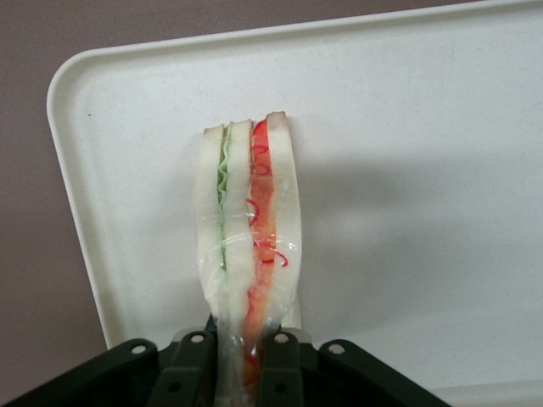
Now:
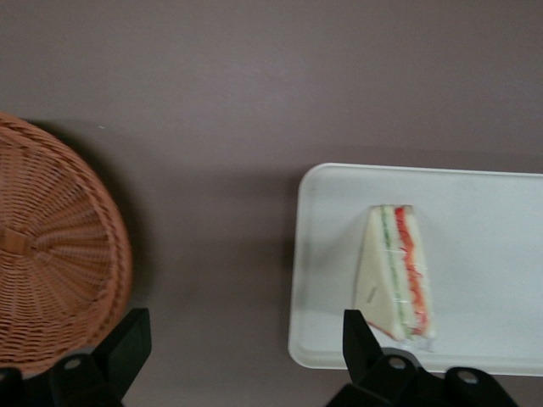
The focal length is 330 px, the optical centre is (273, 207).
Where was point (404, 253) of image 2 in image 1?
[251, 211]
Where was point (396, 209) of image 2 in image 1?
[255, 127]
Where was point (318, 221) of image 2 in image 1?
[116, 178]
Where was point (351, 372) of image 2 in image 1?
on the gripper
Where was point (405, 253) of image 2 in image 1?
[253, 209]
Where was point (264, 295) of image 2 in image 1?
[65, 328]
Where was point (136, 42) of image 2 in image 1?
out of view
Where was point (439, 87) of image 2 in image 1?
out of view
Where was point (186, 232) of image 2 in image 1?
out of view
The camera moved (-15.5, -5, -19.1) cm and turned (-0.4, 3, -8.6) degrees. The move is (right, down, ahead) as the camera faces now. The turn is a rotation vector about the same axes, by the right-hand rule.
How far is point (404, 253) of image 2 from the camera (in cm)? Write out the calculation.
Match in image 1: (251, 211)
Lens distortion: small
Without the rotation = (251, 211) rotated by (0.4, -3, 8.6) degrees = (233, 204)
Shift in x = 233 - 404 = -171 px
Pixels from centre = 233 - 273 = -40 px
Depth = (focal length * move right - pixels from centre * move ahead) / shift = (330 * (-15.5) - (-40) * (-19.1)) / (-171) = (-5115 - 764) / (-171) = -5879 / (-171) = 34.4 cm
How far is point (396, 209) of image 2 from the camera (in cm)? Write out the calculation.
Match in image 1: (255, 127)
Lens distortion: small
Without the rotation = (255, 127) rotated by (0.4, -3, 8.6) degrees = (250, 121)
Shift in x = 250 - 396 = -146 px
Pixels from centre = 250 - 273 = -23 px
Depth = (focal length * move right - pixels from centre * move ahead) / shift = (330 * (-15.5) - (-23) * (-19.1)) / (-146) = (-5115 - 439.3) / (-146) = -5554.3 / (-146) = 38.0 cm
